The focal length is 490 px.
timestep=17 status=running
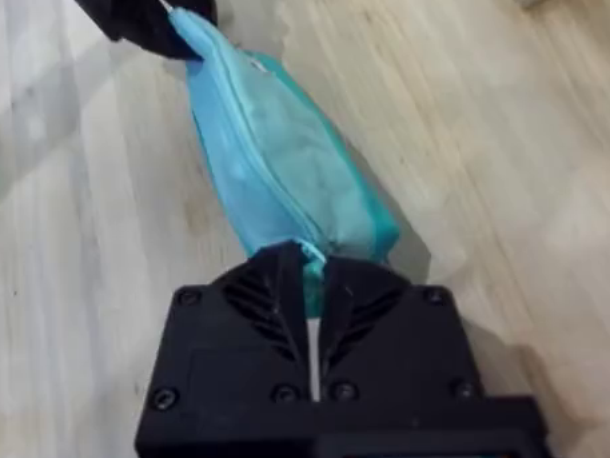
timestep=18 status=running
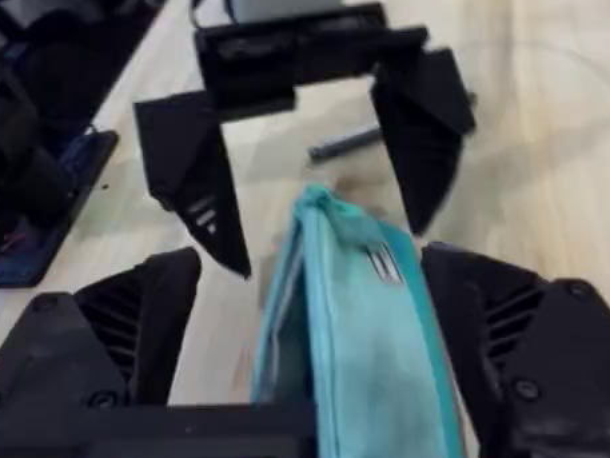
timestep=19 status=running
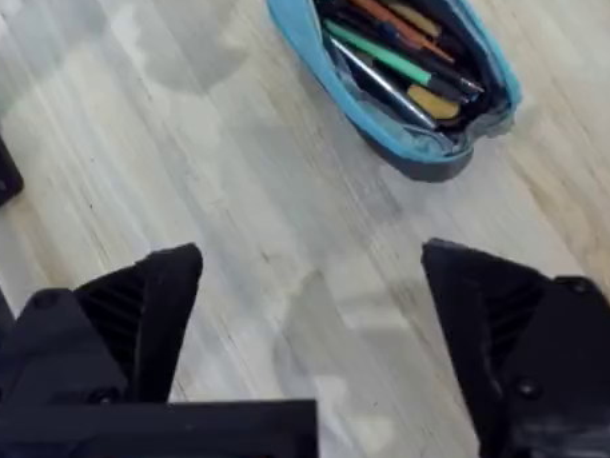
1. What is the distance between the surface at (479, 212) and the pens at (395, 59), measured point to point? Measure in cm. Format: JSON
{"result_cm": 13.8}
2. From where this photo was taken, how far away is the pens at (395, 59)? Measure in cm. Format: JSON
{"result_cm": 36.9}
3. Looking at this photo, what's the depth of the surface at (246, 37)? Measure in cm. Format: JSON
{"result_cm": 43.4}
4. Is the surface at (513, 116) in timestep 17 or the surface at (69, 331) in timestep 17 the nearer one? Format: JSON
{"result": "surface at (513, 116) in timestep 17"}
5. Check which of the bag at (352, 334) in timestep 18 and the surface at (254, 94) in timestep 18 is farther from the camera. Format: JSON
{"result": "surface at (254, 94) in timestep 18"}
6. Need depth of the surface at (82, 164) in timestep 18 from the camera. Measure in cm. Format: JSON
{"result_cm": 54.2}
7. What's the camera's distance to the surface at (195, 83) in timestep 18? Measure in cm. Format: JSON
{"result_cm": 57.6}
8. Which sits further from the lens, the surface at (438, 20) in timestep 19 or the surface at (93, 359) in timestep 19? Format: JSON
{"result": "surface at (438, 20) in timestep 19"}
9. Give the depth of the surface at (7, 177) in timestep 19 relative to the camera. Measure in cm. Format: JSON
{"result_cm": 46.2}
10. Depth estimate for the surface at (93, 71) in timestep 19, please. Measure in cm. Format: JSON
{"result_cm": 46.0}
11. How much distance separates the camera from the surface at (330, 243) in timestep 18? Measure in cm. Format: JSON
{"result_cm": 23.9}
